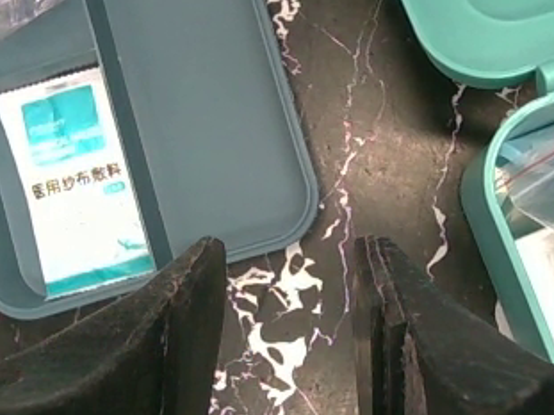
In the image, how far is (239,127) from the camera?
326mm

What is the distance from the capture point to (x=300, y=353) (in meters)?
0.324

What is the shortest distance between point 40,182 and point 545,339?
9.49 inches

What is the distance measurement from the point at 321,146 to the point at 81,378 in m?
0.255

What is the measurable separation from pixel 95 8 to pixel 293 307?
0.166 metres

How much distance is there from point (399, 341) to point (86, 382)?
0.038 metres

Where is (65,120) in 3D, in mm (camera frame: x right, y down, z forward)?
(-99, -41, 335)

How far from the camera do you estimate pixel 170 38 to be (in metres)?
0.331

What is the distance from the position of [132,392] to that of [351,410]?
0.851ft

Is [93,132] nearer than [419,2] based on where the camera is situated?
No

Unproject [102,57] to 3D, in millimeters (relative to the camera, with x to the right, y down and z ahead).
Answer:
(-79, -69, 323)

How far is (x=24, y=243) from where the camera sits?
34.0 centimetres

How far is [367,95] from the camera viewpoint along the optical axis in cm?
31.8

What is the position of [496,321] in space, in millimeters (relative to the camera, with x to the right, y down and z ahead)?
(98, 51, 310)

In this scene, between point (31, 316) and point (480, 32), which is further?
point (31, 316)

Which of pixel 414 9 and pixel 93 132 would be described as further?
pixel 93 132

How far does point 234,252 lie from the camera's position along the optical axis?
1.053ft

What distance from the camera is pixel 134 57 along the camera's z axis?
0.333 metres

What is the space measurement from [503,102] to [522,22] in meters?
0.104

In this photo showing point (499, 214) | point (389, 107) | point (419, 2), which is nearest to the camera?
point (499, 214)

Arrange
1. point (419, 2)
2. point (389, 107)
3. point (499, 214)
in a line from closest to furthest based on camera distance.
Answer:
point (499, 214)
point (419, 2)
point (389, 107)

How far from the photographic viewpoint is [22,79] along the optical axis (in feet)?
1.102

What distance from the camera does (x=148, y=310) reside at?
0.100 metres
